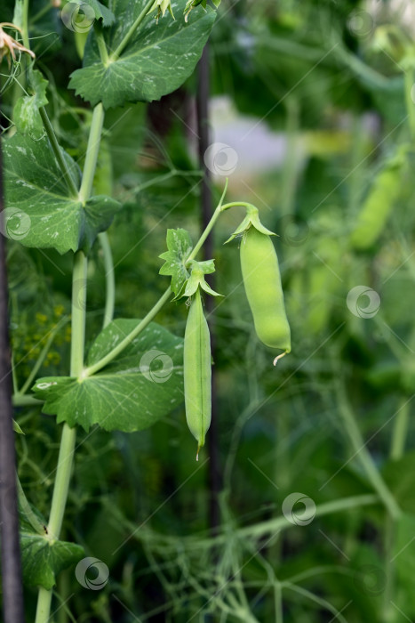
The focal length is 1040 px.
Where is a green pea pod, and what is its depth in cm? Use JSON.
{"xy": [197, 371], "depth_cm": 40.3}
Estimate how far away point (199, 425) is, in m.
0.406
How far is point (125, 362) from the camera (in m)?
0.453
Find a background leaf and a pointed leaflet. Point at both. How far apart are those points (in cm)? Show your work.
Background leaf: at (49, 200), depth ≈ 44.1 cm
Pointed leaflet: at (122, 382), depth ≈ 45.0 cm
Gap in the image plane ≈ 8.3 cm
Depth gap = 45.0 - 44.1 = 0.9 cm
Total distance = √(gap in the image plane² + depth gap²) = √(8.3² + 0.9²) = 8.3 cm
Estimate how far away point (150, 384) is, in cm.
45.1
